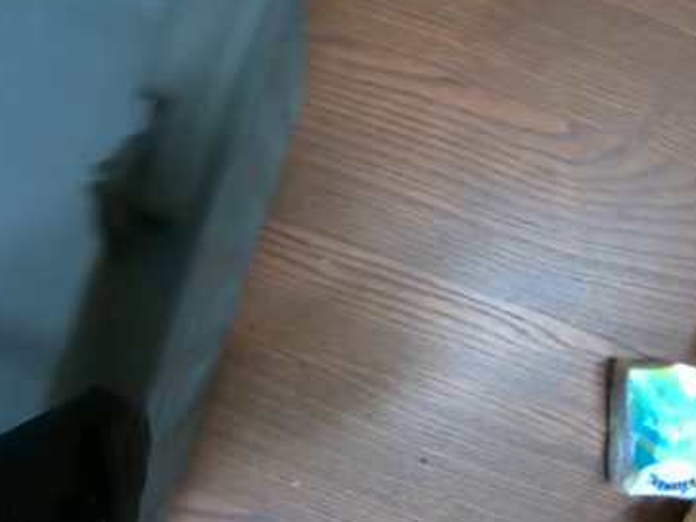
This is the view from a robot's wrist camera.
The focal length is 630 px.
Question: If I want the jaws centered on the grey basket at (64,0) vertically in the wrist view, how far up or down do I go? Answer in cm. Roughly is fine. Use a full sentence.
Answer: Looking through the wrist camera, the vertical separation between the gripper's forward line and the grey basket at (64,0) is 2cm up.

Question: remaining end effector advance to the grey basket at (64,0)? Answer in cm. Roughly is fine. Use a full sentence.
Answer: In the pointing direction, the distance still to close between the jaws and the grey basket at (64,0) is 30cm.

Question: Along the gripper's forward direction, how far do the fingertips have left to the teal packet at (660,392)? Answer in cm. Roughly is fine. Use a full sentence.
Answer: Only counting the approach direction, the teal packet at (660,392) is forward of the fingertip plane by 20cm.

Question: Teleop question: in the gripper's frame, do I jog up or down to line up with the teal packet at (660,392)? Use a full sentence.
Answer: To aim directly at the teal packet at (660,392), the end effector must shift, in its own frame, down.

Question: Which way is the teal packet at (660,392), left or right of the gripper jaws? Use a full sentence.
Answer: Relative to the gripper, the teal packet at (660,392) is on the right.

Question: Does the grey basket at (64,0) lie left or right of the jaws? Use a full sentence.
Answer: The side of the gripper that the grey basket at (64,0) is on is the left.

